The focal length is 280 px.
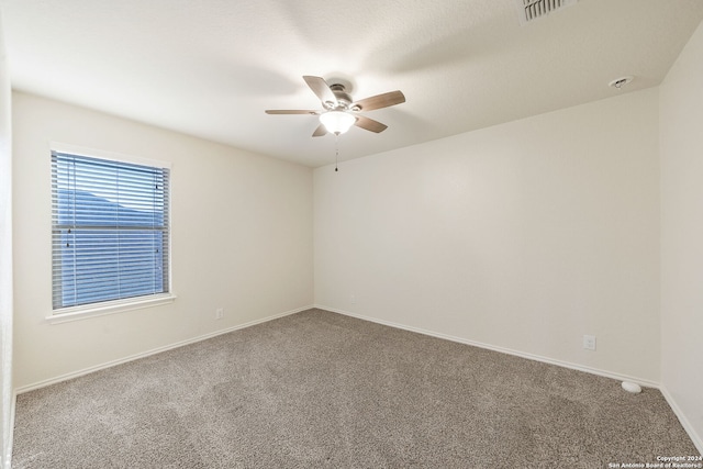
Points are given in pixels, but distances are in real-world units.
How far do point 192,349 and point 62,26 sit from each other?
2.84 metres

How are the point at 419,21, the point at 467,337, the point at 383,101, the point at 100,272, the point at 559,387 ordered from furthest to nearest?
1. the point at 467,337
2. the point at 100,272
3. the point at 559,387
4. the point at 383,101
5. the point at 419,21

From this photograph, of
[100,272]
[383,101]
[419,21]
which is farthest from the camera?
[100,272]

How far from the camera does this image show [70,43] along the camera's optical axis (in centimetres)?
168

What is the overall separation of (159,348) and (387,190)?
326 cm

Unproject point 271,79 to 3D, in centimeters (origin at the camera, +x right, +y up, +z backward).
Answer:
(-59, 115, -206)

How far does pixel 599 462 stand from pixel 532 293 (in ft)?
4.89

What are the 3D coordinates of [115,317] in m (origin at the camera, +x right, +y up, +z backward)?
(-2.29, -0.81, -2.71)

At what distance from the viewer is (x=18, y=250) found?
2.21m

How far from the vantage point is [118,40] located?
5.44 ft

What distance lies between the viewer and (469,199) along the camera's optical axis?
3.18 m

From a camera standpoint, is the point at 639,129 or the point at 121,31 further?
the point at 639,129

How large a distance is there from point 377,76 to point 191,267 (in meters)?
2.85

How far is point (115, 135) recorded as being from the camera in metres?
2.70

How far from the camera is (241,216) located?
12.2 feet

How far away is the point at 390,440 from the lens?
67.2 inches

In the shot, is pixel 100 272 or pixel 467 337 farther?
pixel 467 337

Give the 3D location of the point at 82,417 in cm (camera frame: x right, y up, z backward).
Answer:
(-185, -127, -193)

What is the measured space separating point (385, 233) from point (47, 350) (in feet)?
11.6

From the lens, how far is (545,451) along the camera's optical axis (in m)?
1.61

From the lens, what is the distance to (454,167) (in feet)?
10.8

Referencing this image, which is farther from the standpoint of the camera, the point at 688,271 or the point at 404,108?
the point at 404,108

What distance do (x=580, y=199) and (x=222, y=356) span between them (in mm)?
3772
